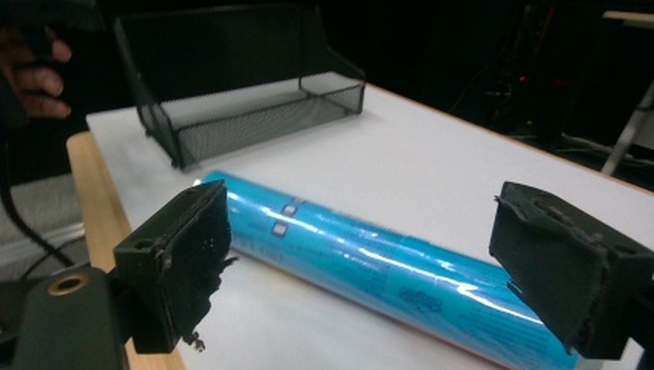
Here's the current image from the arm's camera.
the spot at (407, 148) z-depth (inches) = 19
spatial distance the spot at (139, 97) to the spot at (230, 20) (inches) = 8
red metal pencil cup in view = No.
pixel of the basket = (249, 100)
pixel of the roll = (370, 267)
